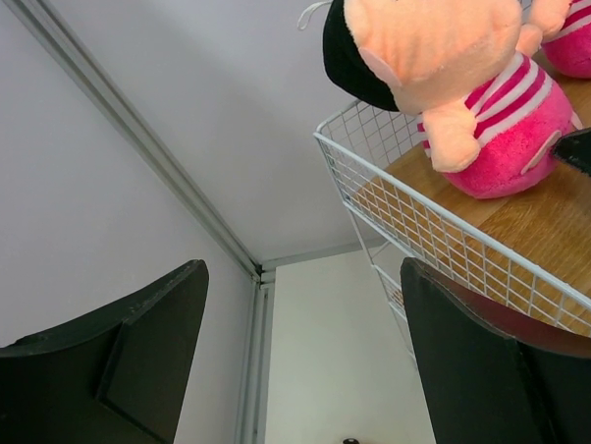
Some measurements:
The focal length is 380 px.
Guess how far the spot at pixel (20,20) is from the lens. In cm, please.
45.3 cm
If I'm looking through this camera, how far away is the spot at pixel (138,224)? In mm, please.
570 mm
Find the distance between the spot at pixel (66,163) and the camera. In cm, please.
46.8 cm
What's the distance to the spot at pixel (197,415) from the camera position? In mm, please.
600 mm
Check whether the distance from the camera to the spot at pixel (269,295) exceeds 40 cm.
Yes
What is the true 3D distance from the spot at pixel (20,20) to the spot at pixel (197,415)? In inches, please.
23.1 in
